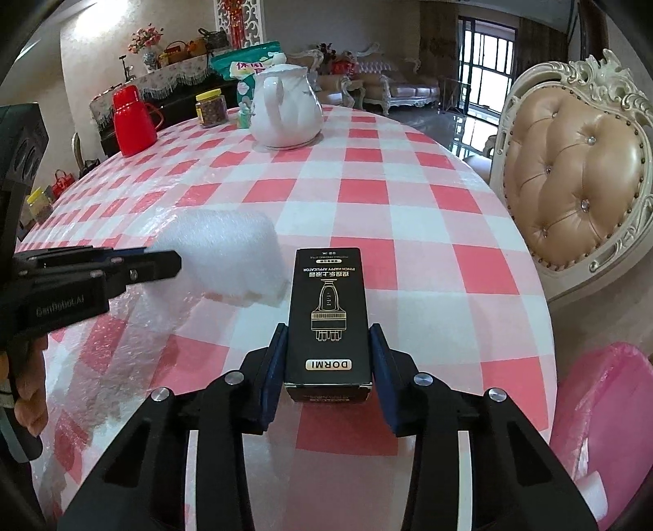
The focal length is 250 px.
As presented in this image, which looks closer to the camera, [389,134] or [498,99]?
[389,134]

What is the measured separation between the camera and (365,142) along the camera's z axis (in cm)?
39.4

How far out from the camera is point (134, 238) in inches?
9.88

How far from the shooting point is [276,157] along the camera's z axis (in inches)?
14.27

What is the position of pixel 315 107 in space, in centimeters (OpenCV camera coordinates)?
(-2.2, -26.3, 34.8)

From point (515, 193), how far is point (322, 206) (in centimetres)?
50.7

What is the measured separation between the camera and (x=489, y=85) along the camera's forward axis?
3.20 meters

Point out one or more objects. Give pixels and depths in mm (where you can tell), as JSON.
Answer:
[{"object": "table", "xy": [367, 213], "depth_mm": 249}, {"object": "teapot", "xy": [286, 110], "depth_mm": 319}, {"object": "box", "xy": [325, 315], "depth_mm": 122}, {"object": "pink bin", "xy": [604, 441]}]

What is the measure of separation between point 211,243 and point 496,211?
299 mm

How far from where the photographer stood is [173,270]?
138 millimetres

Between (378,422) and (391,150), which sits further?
(391,150)

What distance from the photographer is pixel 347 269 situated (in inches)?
5.54

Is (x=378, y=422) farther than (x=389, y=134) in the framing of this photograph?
No

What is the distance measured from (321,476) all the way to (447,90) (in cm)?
562.8

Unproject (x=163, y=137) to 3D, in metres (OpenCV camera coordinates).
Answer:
(-0.555, -0.441, 0.621)

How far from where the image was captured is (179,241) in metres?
0.14

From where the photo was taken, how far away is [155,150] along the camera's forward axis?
531mm

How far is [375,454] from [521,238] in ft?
0.84
